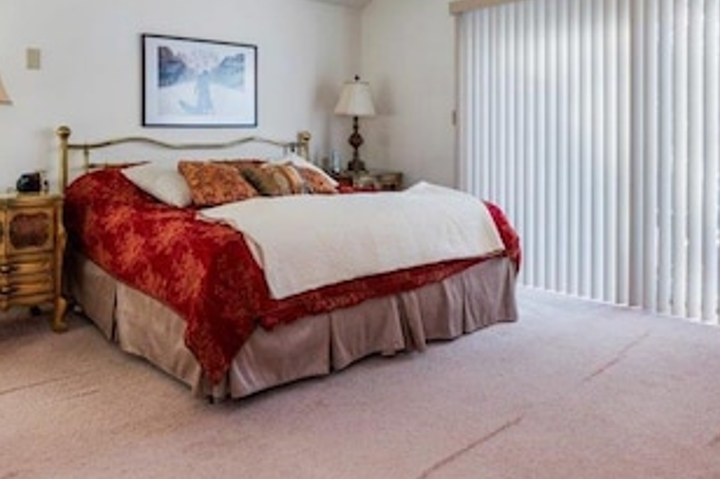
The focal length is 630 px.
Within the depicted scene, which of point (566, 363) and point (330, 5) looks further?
point (330, 5)

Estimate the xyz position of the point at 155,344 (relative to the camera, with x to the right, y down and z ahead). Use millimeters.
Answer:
(-1027, 501, 3224)

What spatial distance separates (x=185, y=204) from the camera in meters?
4.07

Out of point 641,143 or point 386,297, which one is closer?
point 386,297

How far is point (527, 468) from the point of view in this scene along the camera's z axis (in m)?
2.45

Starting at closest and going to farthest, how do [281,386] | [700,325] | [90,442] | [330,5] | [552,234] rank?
1. [90,442]
2. [281,386]
3. [700,325]
4. [552,234]
5. [330,5]

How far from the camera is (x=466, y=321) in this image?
391 centimetres

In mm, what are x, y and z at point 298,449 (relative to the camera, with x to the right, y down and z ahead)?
(-244, 778, 2555)

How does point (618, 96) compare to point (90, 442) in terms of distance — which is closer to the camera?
point (90, 442)

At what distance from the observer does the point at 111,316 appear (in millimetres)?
3646

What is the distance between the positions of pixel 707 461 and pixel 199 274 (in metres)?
2.10

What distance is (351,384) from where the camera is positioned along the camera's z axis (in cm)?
317

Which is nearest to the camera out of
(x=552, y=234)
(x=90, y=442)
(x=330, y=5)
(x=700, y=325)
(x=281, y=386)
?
(x=90, y=442)

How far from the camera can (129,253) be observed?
336 centimetres

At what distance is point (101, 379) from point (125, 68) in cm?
246

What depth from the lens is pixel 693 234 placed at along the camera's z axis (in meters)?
4.17

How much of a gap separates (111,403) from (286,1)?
3872 mm

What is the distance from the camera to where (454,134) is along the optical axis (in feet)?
18.1

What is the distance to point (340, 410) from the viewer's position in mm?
2898

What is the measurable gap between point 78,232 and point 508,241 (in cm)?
276

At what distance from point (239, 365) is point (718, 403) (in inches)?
83.8

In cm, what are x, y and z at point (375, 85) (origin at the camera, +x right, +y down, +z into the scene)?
(14, -155, 610)

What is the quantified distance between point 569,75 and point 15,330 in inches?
162
